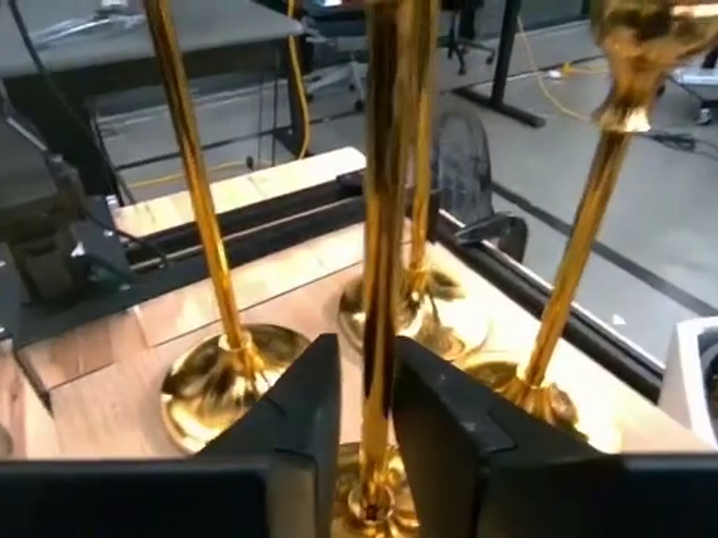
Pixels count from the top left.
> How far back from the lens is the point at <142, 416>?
17.8 centimetres
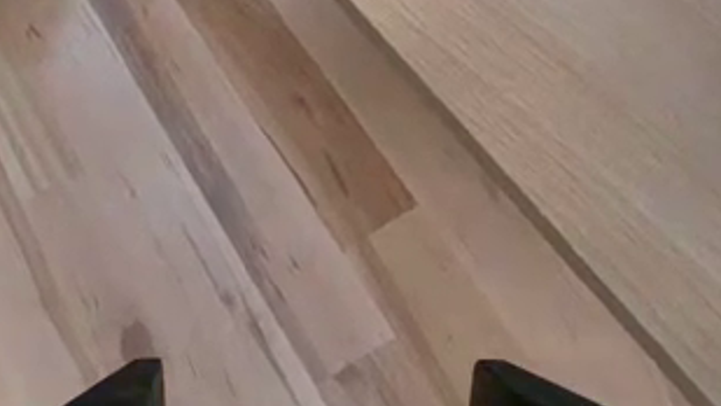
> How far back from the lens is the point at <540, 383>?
9.8 centimetres
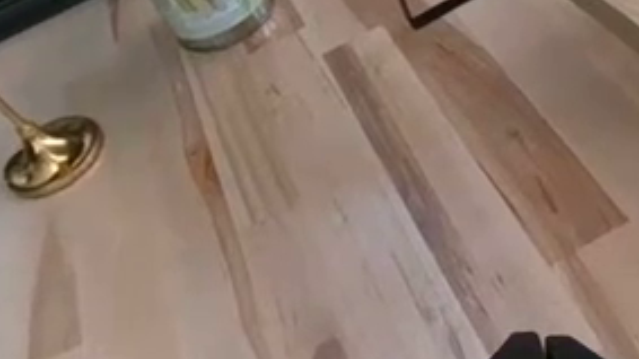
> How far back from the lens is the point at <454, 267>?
34.7 centimetres
